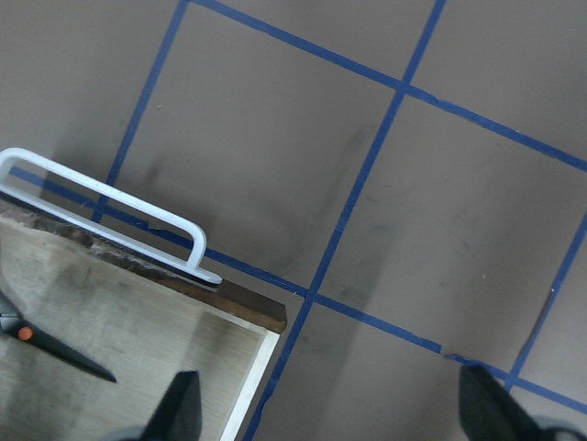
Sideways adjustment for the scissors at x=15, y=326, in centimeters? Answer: 23.5 cm to the left
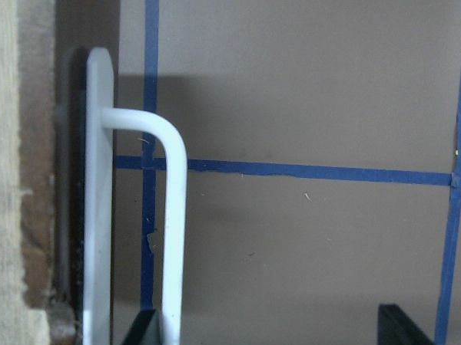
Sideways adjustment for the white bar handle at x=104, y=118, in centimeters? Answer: 6.0 cm to the left
